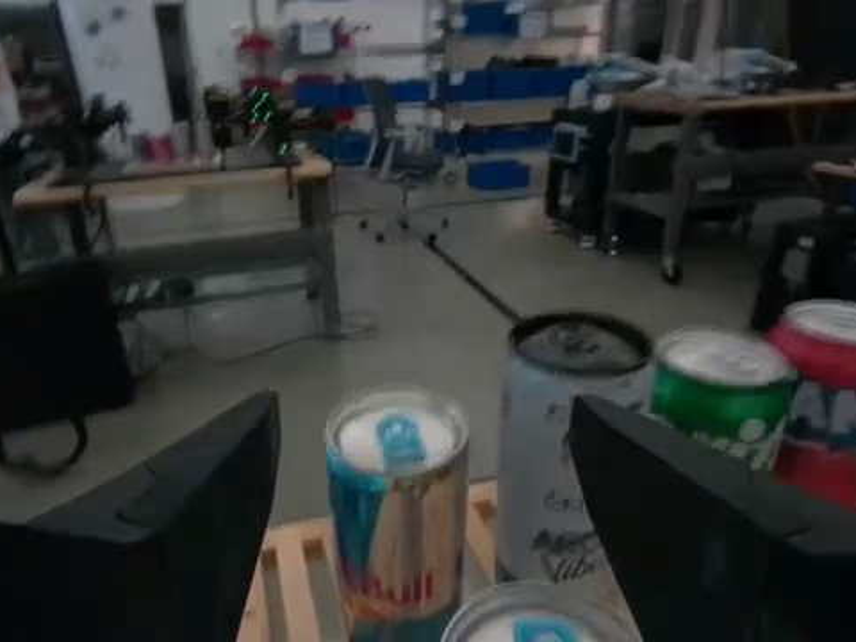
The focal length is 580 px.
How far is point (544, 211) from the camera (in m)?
4.710
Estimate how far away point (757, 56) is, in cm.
322.0
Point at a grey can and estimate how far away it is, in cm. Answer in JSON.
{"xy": [541, 450], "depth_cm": 21.6}
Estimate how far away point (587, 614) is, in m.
0.139
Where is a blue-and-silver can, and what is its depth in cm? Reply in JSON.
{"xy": [395, 509], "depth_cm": 19.3}
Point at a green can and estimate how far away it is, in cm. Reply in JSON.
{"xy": [723, 386], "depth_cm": 25.2}
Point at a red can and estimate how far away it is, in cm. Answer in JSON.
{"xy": [851, 402], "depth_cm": 28.8}
